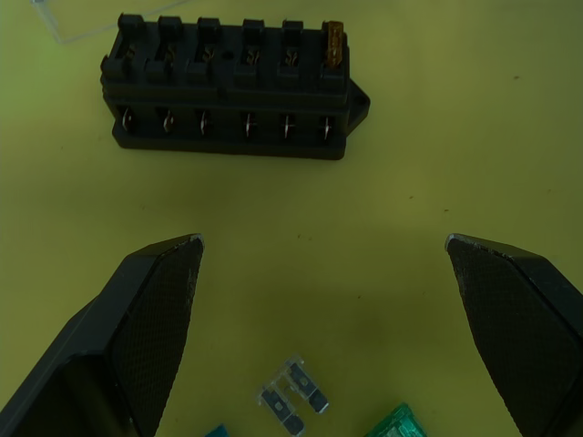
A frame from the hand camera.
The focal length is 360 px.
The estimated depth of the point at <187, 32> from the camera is thirteen centimetres.
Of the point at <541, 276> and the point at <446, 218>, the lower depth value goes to the point at <541, 276>.
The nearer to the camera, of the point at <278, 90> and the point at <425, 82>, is the point at <278, 90>.
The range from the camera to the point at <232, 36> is thirteen centimetres.
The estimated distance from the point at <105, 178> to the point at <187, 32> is six centimetres.
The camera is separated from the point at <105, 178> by fourteen centimetres.
